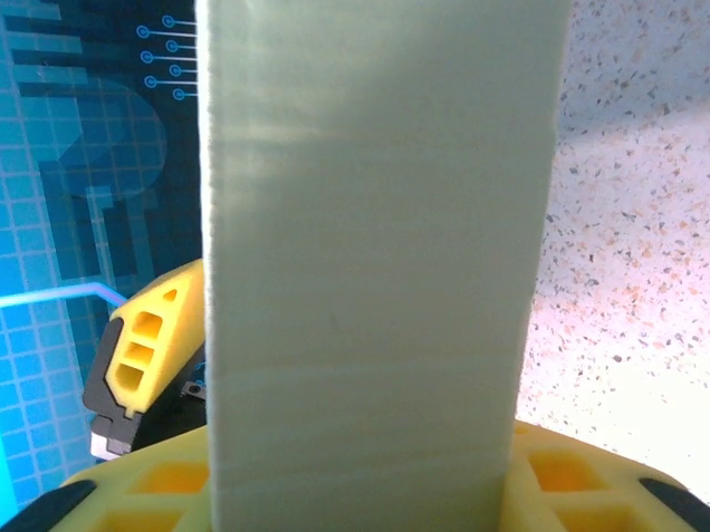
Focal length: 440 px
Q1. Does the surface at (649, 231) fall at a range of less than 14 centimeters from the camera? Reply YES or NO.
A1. NO

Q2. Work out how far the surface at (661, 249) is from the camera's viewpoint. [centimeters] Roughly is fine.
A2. Somewhere near 18 centimeters.

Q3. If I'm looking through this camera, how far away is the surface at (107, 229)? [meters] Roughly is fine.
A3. 0.67 meters, roughly.

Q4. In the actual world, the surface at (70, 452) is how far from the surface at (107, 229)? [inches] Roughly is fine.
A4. 14 inches

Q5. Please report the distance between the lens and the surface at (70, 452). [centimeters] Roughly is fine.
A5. I'd estimate 66 centimeters.

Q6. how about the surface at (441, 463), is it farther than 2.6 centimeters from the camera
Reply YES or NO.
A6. YES

